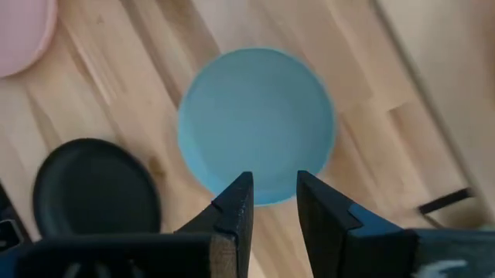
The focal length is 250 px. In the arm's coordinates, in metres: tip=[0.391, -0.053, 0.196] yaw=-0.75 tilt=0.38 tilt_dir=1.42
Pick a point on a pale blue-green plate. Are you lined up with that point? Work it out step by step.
Pale blue-green plate: pixel (257, 115)
Spot straight below the gripper: (297, 147)
Error right in the image ≈ -0.049 m
Error up in the image ≈ 0.039 m
Image right, in the arm's axes = (cos(yaw), sin(yaw)) = (cos(-0.75), sin(-0.75)) = (0.732, -0.682)
Image up, in the arm's axes = (-sin(yaw), cos(yaw)) = (0.682, 0.732)
Move = error right × image right + error up × image up = -0.049 × (0.732, -0.682) + 0.039 × (0.682, 0.732) = (-0.009, 0.062) m
Target = tip + move = (0.391, -0.053) + (-0.009, 0.062) = (0.382, 0.009) m
Length of the move = √((-0.009)² + 0.062²) = 0.063 m
Lined up (within 0.02 m)? 0.063 ≥ 0.02, so no
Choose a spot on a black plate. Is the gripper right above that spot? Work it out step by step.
Black plate: pixel (95, 196)
Spot straight below the gripper: (297, 147)
Error right in the image ≈ -0.283 m
Error up in the image ≈ -0.076 m
Image right, in the arm's axes = (cos(yaw), sin(yaw)) = (cos(-0.75), sin(-0.75)) = (0.732, -0.682)
Image up, in the arm's axes = (-sin(yaw), cos(yaw)) = (0.682, 0.732)
Move = error right × image right + error up × image up = -0.283 × (0.732, -0.682) + (-0.076) × (0.682, 0.732) = (-0.259, 0.137) m
Target = tip + move = (0.391, -0.053) + (-0.259, 0.137) = (0.132, 0.084) m
Length of the move = √((-0.259)² + 0.137²) = 0.293 m
Lined up (within 0.02 m)? 0.293 ≥ 0.02, so no
